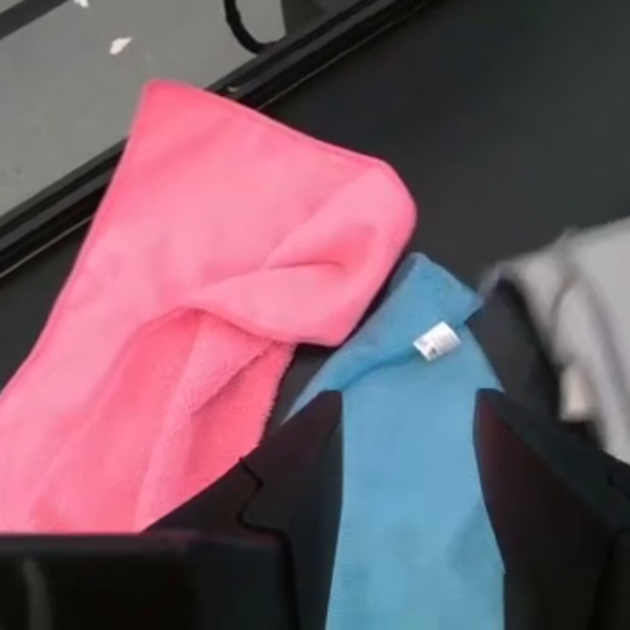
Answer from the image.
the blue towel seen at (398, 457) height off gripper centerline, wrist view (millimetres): down 110
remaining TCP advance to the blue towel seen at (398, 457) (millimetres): 152
